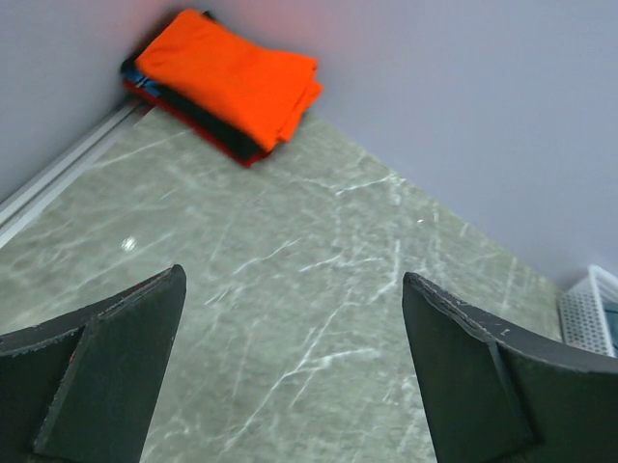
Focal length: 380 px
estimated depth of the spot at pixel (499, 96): 620 millimetres.
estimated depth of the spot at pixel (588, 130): 614 millimetres.
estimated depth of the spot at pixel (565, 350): 76 millimetres.
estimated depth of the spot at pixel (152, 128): 547 millimetres.
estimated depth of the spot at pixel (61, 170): 465 millimetres.
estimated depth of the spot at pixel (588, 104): 586 millimetres.
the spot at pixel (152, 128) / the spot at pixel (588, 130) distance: 691 millimetres.
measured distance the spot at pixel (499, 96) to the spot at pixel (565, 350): 655 millimetres.
